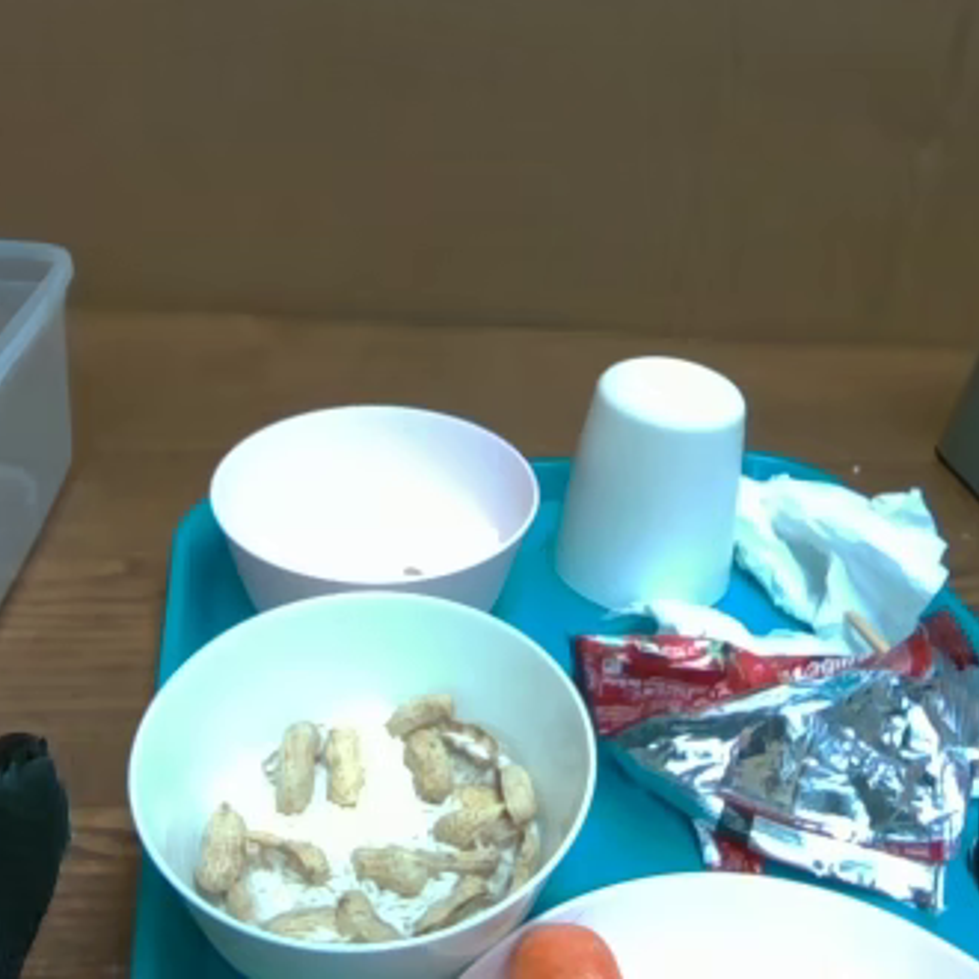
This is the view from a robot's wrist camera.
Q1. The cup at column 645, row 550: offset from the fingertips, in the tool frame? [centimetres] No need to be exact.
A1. right 5 centimetres, down 12 centimetres, forward 24 centimetres

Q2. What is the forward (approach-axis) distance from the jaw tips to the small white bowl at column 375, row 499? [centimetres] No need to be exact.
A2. 28 centimetres

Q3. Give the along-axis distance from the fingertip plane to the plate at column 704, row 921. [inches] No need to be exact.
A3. 4 inches

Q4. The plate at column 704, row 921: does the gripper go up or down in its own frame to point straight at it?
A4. down

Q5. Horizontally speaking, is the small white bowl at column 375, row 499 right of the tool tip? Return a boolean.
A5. false

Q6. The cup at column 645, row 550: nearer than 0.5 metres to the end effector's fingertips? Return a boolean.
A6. true

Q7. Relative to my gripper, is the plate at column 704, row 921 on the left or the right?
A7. right

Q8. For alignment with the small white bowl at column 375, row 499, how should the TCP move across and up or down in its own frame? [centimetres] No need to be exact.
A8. left 6 centimetres, down 12 centimetres

